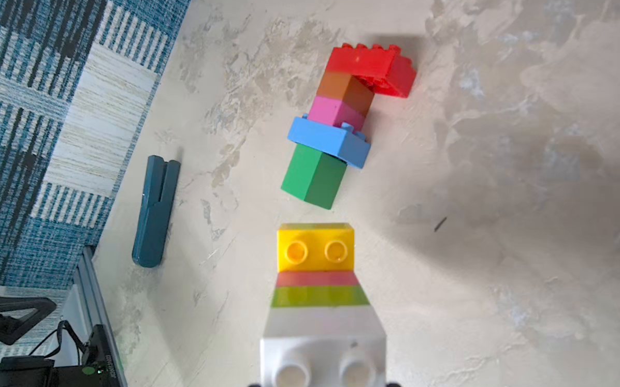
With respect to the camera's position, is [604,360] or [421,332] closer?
[604,360]

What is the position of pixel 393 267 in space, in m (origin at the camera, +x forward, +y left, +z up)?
(0.240, -0.059, -0.049)

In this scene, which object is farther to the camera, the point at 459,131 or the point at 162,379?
the point at 162,379

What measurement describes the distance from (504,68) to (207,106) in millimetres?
385

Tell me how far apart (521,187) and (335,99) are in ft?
0.470

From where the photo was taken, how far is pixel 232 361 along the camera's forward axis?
1.102 ft

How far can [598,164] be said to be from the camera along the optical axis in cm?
17.2

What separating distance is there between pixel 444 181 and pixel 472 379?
113 mm

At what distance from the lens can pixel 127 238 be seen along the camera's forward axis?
0.591 m

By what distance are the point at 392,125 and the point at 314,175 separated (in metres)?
0.070

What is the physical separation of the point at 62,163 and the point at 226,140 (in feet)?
1.398

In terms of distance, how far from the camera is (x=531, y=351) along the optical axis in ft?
0.566

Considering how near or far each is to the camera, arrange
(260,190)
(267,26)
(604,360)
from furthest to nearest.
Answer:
(267,26) → (260,190) → (604,360)

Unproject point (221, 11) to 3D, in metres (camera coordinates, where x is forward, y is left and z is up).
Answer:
(0.538, 0.129, 0.250)

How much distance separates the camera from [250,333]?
0.326 meters

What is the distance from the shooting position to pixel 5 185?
637 millimetres

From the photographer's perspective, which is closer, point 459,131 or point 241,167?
point 459,131

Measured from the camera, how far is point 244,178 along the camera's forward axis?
1.296ft

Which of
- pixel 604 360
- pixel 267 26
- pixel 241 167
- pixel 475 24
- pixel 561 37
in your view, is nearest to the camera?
pixel 604 360

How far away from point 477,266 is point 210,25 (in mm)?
517

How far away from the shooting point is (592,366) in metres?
0.155

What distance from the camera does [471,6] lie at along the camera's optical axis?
0.247m

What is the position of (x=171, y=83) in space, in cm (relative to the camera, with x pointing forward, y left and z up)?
(61.0, 23.1, 17.2)
